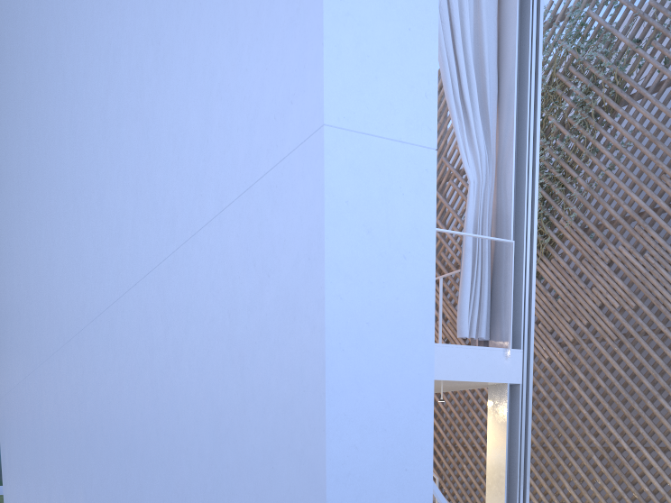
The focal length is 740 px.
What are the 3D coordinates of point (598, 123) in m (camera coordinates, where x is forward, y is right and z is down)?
(5.86, 1.84, -0.83)

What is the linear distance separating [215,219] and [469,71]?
103 inches

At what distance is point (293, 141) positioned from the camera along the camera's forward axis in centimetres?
127

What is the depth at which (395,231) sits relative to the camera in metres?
1.20

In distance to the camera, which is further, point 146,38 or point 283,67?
point 146,38

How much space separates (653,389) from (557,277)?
3.96ft

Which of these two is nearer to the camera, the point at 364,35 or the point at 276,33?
the point at 364,35

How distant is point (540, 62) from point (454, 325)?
296 centimetres

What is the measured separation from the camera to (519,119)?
4.01m

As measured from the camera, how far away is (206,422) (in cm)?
157

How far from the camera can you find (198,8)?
1.75 m

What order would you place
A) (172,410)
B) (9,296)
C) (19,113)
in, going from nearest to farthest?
(172,410) < (19,113) < (9,296)

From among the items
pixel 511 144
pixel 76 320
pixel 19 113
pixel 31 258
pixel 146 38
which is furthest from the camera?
pixel 19 113

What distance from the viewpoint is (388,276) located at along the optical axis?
3.86 ft

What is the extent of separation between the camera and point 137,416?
84.3 inches

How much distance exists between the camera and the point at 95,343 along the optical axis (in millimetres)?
2748

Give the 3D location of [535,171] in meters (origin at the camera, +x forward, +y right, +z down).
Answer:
(3.93, 0.96, -0.35)

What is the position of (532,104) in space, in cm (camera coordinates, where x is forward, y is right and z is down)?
(398, 93, -64)

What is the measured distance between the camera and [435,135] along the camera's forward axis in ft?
4.15

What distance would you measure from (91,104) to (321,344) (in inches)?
77.2

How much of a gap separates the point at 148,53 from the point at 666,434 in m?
4.10

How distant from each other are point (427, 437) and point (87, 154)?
208 centimetres

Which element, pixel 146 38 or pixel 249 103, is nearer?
pixel 249 103
